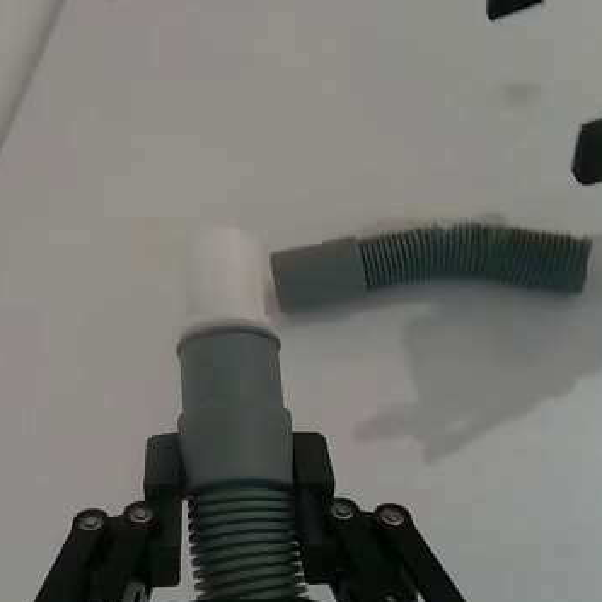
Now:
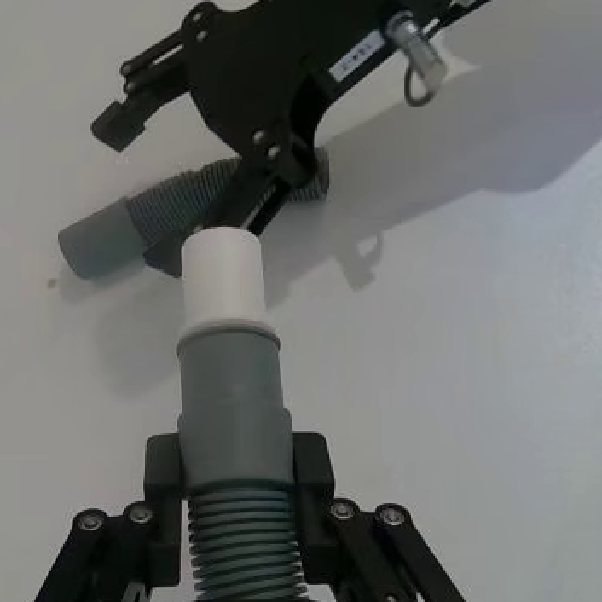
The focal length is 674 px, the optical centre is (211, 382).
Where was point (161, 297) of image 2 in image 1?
[363, 347]
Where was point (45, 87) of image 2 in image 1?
[252, 93]
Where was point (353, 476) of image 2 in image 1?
out of view
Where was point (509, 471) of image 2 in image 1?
out of view
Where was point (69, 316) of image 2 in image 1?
hidden
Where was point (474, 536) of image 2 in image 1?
out of view
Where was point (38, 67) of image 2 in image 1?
[246, 71]
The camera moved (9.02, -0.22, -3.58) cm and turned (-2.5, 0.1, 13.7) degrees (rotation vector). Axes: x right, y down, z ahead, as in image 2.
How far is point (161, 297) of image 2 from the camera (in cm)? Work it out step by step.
In image 1: (363, 347)
Lens distortion: small
Corrected for the turn = (363, 347) rotated by (2.5, -0.1, -13.7) degrees = (346, 283)
Disparity in x = 346 - 161 = 185 px
Pixels from centre = 346 - 211 = 135 px
Depth = (focal length × move right - pixels from centre × move ahead) / disparity = (674 × 9.02 - 135 × (-3.58)) / 185 = (6079.48 - (-483.3)) / 185 = 6562.78 / 185 = 35.5 cm
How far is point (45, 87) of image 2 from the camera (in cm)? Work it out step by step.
In image 1: (252, 93)
Lens distortion: small
Corrected for the turn = (252, 93) rotated by (2.5, -0.1, -13.7) degrees = (177, 56)
Disparity in x = 177 - 45 = 132 px
Pixels from centre = 177 - 211 = -34 px
Depth = (focal length × move right - pixels from centre × move ahead) / disparity = (674 × 9.02 - (-34) × (-3.58)) / 132 = (6079.48 - 121.72) / 132 = 5957.76 / 132 = 45.1 cm
